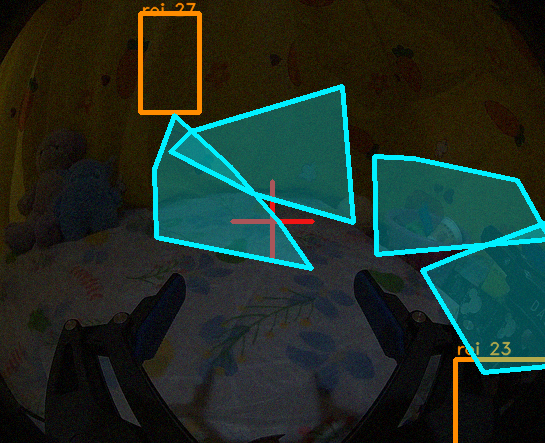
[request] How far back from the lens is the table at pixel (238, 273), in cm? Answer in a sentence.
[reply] The estimated depth of the table at pixel (238, 273) from the camera is 33.7 centimeters.
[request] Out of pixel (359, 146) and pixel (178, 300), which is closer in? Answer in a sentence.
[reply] When pixel (359, 146) and pixel (178, 300) are compared by distance to the camera, the closer is pixel (178, 300).
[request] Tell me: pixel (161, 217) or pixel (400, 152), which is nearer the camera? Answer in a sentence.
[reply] Comparing pixel (161, 217) with pixel (400, 152), the nearer to the camera is pixel (161, 217).
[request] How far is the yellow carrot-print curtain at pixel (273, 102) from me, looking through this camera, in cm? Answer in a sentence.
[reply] The yellow carrot-print curtain at pixel (273, 102) lies at roughly 45.5 centimeters from the camera.
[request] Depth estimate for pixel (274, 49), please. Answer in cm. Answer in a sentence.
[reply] Looking through the camera, pixel (274, 49) is about 38.1 centimeters away.
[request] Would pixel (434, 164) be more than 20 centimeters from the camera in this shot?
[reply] yes
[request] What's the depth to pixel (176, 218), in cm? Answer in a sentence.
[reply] Along the camera's viewing axis, pixel (176, 218) is 47.7 centimeters out.
